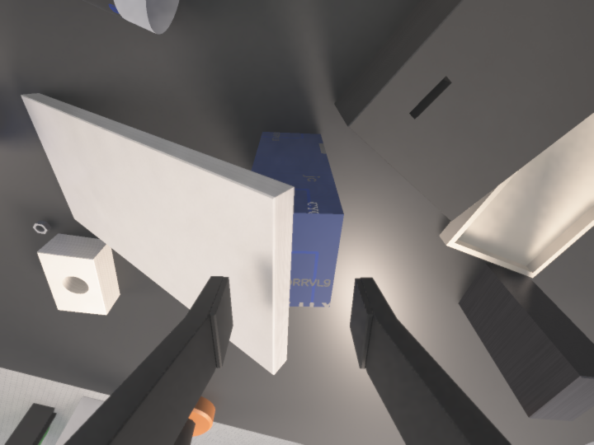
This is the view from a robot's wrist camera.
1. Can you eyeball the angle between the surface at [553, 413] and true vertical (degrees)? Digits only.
90
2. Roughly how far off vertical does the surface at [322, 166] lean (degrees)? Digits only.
0
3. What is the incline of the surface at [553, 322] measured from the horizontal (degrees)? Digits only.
90
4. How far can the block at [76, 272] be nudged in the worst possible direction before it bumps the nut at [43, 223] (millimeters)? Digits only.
7
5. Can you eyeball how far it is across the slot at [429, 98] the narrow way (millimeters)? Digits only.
5
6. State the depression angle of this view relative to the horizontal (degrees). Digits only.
57
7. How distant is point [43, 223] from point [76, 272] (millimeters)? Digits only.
49
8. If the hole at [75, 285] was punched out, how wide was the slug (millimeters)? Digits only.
21
